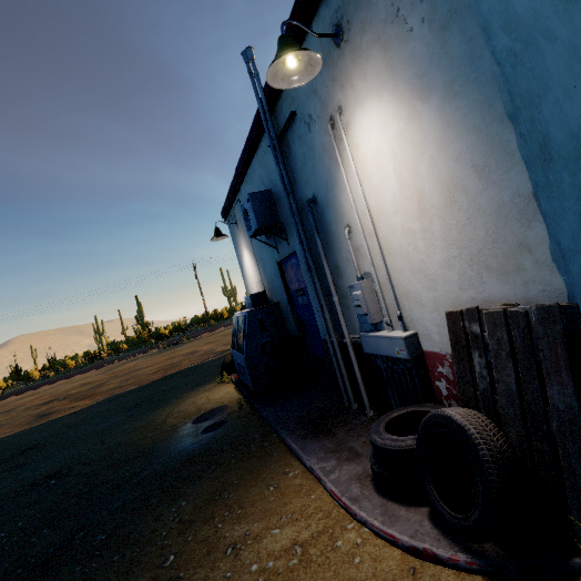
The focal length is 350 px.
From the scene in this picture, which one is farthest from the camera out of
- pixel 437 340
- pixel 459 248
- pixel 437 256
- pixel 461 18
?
pixel 437 340

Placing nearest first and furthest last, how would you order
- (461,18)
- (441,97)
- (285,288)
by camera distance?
(461,18), (441,97), (285,288)

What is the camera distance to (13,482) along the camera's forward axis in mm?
7306

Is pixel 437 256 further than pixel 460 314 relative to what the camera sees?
Yes

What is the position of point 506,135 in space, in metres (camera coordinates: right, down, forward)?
(1.15, -0.82, 1.77)

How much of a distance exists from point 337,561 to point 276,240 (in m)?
4.52

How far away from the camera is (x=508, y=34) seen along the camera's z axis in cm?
175

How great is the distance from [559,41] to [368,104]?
1.27 m

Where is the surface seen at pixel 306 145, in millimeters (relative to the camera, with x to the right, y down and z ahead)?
(193, -1679, 3979)

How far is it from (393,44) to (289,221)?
9.91 ft

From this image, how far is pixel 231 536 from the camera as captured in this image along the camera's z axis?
2.99 meters

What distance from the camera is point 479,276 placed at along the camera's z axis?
2.21 m

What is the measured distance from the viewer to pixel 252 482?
3.75m

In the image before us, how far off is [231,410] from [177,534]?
10.6 feet

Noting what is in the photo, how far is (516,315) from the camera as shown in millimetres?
1878

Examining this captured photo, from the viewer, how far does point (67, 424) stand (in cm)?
1127

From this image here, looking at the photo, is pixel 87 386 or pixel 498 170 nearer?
pixel 498 170

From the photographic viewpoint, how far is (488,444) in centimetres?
190

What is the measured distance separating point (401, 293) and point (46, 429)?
41.5 ft

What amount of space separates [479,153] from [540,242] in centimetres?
61

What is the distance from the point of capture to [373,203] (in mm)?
3077

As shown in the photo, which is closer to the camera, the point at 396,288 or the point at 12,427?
the point at 396,288

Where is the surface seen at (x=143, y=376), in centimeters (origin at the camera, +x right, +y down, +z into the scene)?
(-680, 393, 1733)
